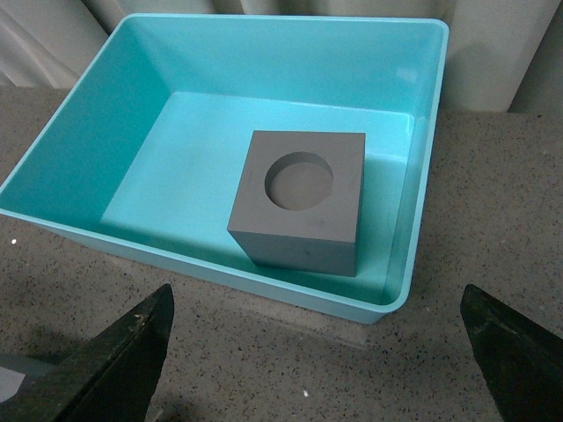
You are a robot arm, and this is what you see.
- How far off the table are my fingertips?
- 19.8 centimetres
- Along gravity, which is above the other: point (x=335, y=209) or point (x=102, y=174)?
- point (x=335, y=209)
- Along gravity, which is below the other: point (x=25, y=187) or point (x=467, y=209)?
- point (x=467, y=209)
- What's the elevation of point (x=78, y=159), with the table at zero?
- 6.5 centimetres
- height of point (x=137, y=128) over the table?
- 2.3 centimetres
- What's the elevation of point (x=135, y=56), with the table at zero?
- 7.6 centimetres
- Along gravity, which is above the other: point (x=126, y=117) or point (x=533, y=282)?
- point (x=126, y=117)
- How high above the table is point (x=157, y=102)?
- 1.8 centimetres
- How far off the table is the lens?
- 29.7 centimetres
